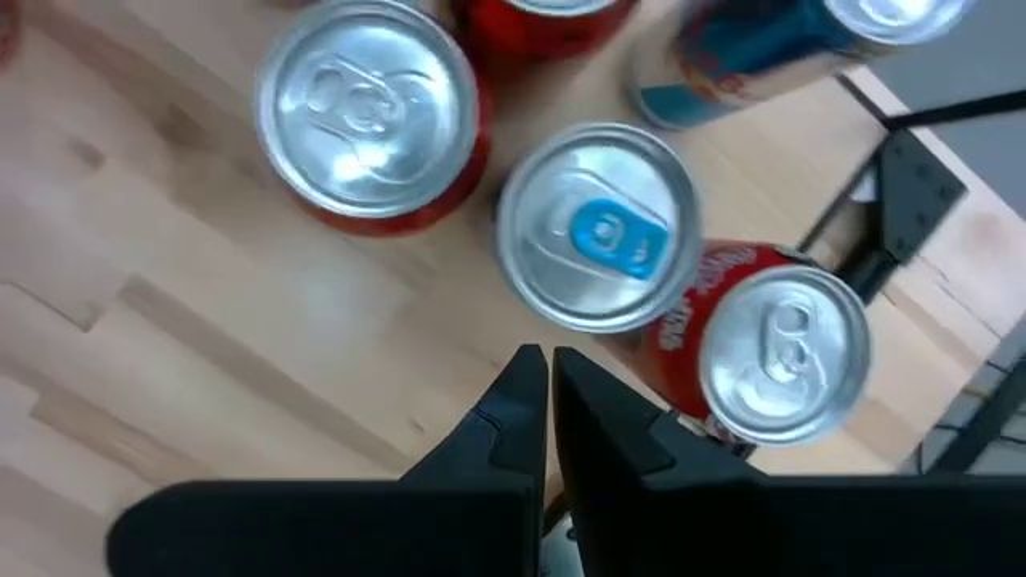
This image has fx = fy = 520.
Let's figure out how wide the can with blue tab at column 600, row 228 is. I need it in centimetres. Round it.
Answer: 5 cm
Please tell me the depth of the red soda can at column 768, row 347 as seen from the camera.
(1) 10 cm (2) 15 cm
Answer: (2)
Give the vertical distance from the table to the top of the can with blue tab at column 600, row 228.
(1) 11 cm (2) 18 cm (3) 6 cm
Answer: (2)
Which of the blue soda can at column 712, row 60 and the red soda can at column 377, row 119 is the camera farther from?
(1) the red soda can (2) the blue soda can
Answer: (2)
